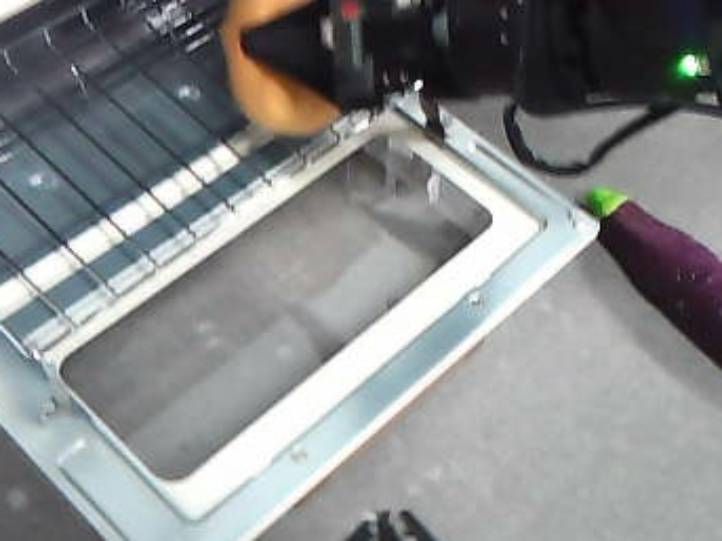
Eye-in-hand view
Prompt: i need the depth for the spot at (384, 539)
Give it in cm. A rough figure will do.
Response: 12 cm

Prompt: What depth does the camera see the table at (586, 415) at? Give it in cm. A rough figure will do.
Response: 49 cm

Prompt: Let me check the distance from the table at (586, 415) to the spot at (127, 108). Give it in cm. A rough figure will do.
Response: 31 cm

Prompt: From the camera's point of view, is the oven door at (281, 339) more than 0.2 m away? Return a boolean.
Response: True

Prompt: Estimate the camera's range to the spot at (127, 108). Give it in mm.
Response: 561 mm

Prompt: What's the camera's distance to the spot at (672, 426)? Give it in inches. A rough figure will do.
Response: 19 in

